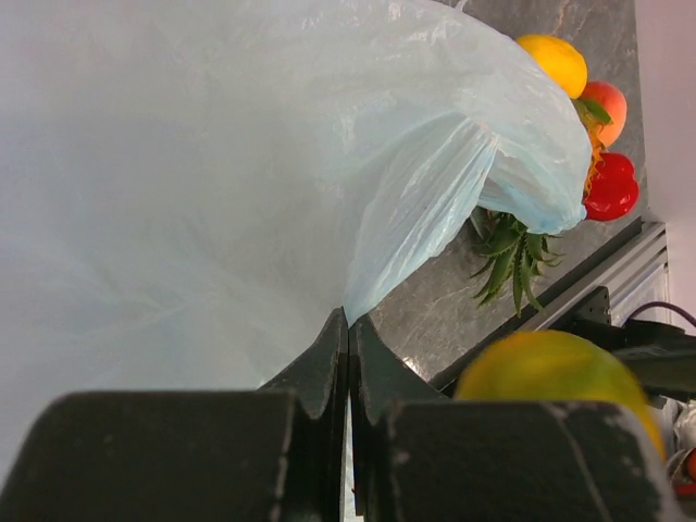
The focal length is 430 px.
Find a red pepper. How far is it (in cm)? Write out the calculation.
Location: (614, 190)
Edge pixels: (602, 221), (626, 158)
Apparent size = √((626 − 602)² + (221 − 158)²) = 67 px
Physical size ≈ 6.7 cm
Distance = focal length × physical size / apparent size = 430 × 6.7 / 67 = 43.0 cm
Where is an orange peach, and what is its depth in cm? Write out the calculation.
Location: (605, 92)
Edge pixels: (595, 81), (619, 135)
Apparent size = √((619 − 595)² + (135 − 81)²) = 59 px
Physical size ≈ 5.9 cm
Distance = focal length × physical size / apparent size = 430 × 5.9 / 59 = 43.0 cm
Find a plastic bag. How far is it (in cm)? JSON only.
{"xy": [228, 171], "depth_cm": 27.3}
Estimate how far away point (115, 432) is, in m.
0.032
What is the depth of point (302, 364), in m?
0.095
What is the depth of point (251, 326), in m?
0.287
